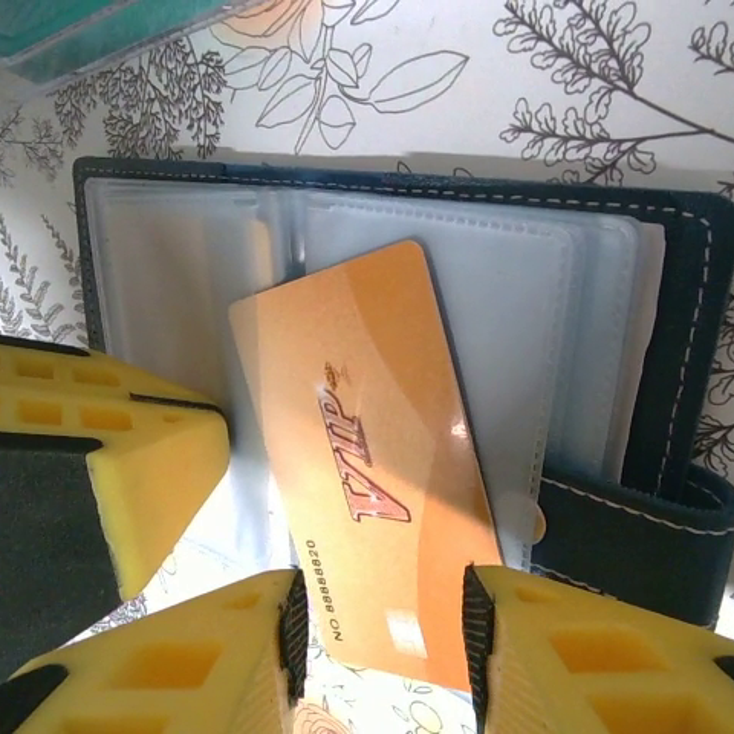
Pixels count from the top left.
Input: How long is the orange credit card seen at (x=341, y=344)?
A. 3 in B. 8 in
Output: A
Input: Compare the depth of the orange credit card seen at (x=341, y=344) and the card holder seen at (x=644, y=539); which is closer to the camera?
A. the orange credit card B. the card holder
Output: B
